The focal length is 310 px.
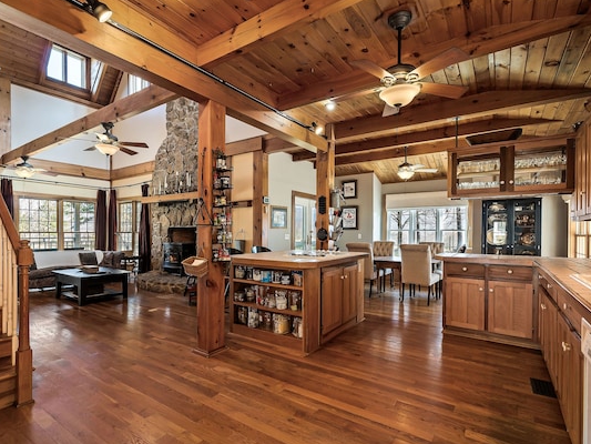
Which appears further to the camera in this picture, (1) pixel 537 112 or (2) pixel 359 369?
(1) pixel 537 112

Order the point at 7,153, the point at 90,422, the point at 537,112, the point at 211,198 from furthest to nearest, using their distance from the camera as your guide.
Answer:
the point at 7,153 → the point at 537,112 → the point at 211,198 → the point at 90,422

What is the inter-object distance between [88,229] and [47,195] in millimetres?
1353

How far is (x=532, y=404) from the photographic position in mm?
2190

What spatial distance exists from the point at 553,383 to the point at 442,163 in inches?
237

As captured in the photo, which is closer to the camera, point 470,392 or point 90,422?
point 90,422

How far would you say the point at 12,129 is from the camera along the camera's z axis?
7429mm

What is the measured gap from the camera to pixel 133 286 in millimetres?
6701

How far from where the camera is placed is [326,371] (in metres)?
2.71

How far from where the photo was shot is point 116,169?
9199 millimetres

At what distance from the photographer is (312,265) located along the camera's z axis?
3.04 m

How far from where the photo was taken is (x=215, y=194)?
3.10 metres

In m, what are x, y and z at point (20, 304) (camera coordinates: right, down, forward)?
(-1.98, 0.60, 2.22)

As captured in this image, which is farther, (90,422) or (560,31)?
(560,31)

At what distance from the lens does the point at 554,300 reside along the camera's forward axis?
84.8 inches

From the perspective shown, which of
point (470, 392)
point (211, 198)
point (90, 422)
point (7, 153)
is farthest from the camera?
point (7, 153)

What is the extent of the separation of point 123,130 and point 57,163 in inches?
75.6

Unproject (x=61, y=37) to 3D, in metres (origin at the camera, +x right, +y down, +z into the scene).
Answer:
(-1.64, -1.29, 2.18)

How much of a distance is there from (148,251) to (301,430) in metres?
7.28

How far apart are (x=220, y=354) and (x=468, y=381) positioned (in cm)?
220

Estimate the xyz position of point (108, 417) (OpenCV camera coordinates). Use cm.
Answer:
(-122, 127, 200)

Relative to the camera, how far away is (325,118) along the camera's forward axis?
4.97 m

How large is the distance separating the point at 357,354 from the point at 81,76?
10290 millimetres
